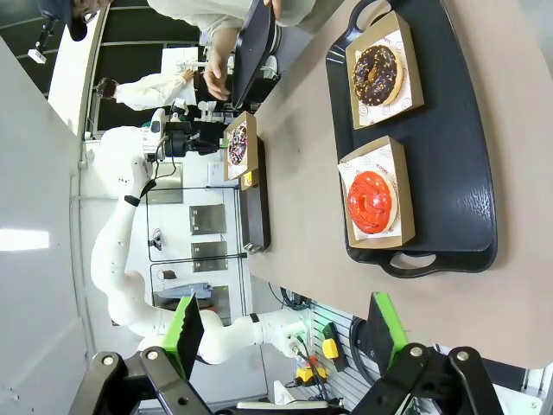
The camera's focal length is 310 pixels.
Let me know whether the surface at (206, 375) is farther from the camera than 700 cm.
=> No.
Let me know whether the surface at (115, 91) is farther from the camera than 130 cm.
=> Yes.
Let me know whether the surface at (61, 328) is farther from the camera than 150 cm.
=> Yes.
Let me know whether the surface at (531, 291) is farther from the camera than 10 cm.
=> Yes.
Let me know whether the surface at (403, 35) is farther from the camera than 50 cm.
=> No.
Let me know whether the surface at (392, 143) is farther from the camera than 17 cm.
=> Yes.
